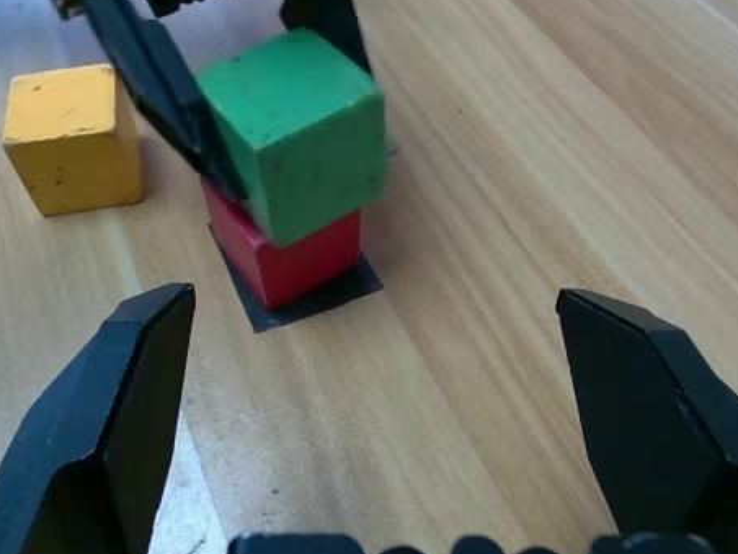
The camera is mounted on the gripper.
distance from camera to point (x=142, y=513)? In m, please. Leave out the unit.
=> 0.093
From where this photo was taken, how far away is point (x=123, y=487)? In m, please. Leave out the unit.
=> 0.085
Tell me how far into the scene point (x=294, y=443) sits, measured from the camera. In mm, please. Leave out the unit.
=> 205
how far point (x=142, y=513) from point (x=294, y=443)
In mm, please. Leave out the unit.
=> 114
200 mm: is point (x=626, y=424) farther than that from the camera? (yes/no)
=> no
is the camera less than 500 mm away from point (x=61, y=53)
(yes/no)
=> yes
